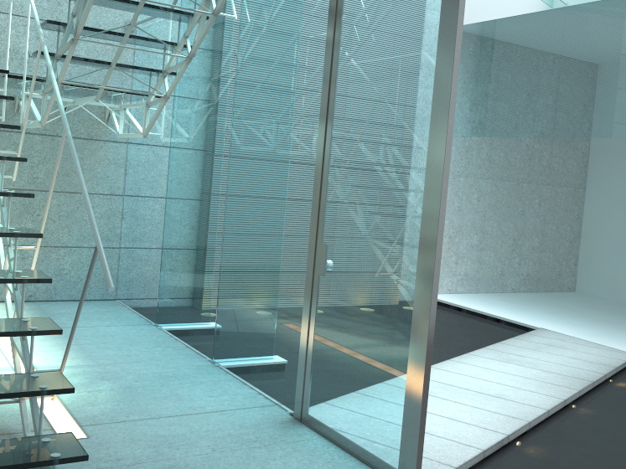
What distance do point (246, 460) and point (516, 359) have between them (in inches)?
101

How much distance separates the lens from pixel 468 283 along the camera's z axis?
7.70 m

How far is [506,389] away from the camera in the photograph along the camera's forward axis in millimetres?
4134

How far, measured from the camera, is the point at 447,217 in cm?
746

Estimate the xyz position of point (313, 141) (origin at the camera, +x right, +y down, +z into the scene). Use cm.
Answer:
(0, -42, 334)

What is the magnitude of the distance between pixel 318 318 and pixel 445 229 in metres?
4.44

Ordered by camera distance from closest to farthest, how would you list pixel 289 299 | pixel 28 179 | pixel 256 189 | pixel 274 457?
pixel 274 457 → pixel 289 299 → pixel 256 189 → pixel 28 179

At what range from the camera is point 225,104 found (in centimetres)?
418

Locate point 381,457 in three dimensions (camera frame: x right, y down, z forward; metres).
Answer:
(0.26, 0.84, 2.82)

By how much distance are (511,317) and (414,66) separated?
166 inches

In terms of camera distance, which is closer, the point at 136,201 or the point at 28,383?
the point at 28,383

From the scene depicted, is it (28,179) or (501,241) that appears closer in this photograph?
(28,179)

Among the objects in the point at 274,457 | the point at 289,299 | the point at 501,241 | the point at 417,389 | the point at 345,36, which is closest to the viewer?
the point at 417,389

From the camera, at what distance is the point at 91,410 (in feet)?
10.7

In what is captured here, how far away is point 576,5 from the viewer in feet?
19.2

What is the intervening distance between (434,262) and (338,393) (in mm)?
820

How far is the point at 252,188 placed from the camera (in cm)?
384

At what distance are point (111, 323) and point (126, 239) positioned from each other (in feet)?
2.80

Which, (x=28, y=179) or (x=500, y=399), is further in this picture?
(x=28, y=179)

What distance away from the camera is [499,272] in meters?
7.92

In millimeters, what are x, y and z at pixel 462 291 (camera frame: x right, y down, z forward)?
(1547, 586, 7668)

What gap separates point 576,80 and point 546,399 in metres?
2.95

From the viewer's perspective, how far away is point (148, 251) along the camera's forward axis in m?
5.18
